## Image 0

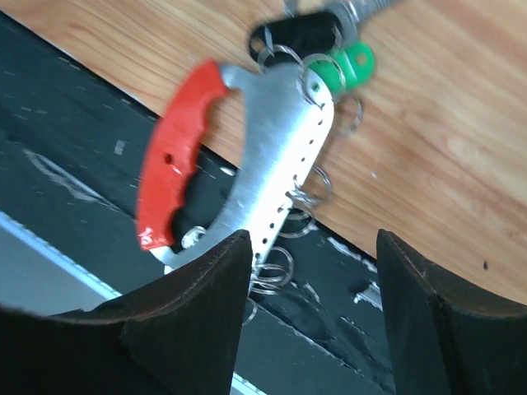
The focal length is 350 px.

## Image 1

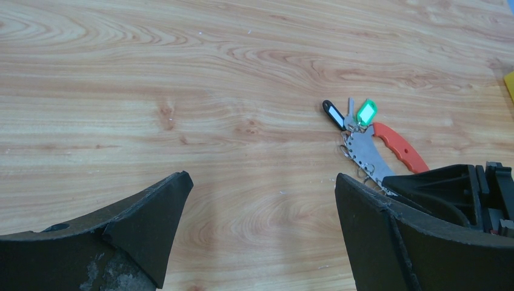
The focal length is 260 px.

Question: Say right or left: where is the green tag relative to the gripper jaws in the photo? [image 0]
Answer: Right.

